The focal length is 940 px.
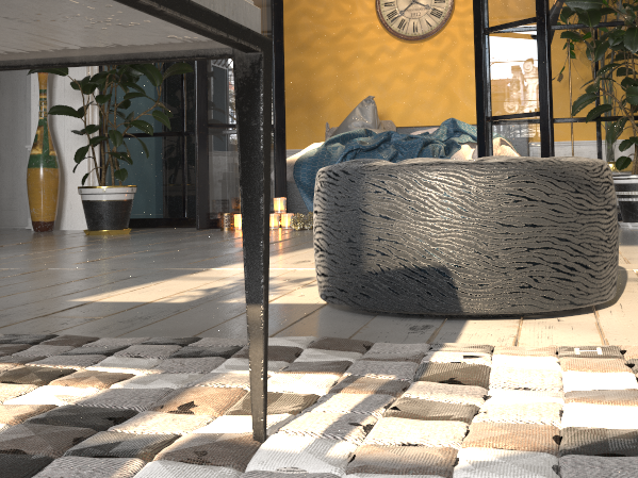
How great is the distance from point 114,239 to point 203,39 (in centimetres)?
452

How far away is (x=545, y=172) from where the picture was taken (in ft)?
6.56

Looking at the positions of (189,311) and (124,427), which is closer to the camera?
(124,427)

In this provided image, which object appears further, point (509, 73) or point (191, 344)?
point (509, 73)

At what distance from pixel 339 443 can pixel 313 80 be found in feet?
26.2

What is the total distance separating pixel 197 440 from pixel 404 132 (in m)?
7.65

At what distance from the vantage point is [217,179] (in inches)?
234

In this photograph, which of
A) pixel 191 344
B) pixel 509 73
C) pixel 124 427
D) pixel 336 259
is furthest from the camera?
pixel 509 73

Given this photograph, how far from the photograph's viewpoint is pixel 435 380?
1375 mm

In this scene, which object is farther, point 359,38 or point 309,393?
point 359,38

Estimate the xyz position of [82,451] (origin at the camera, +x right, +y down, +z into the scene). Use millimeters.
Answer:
(-253, 225, 1043)

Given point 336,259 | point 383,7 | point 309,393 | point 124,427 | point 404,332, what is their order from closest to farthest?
point 124,427 → point 309,393 → point 404,332 → point 336,259 → point 383,7

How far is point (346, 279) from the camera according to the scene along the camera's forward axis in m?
2.13

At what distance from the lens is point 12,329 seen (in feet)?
6.77

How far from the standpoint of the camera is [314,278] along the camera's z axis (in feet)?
9.70

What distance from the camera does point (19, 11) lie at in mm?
793

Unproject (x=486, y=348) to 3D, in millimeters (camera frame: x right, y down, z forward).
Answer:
(279, 180, 1603)

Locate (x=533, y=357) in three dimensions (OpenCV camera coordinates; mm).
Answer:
(335, 183, 1509)

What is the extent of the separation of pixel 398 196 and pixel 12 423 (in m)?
1.05

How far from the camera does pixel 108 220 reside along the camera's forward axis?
5714 millimetres

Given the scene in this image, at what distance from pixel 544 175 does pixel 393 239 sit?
349 millimetres

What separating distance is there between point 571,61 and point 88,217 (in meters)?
3.11

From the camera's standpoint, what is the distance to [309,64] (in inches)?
348
